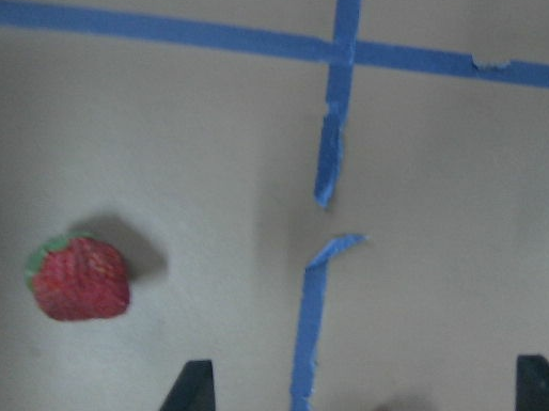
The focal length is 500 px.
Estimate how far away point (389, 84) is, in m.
0.201
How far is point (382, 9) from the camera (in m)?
0.198
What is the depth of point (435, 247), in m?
0.211
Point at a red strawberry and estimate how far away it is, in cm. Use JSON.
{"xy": [77, 280], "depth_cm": 17.0}
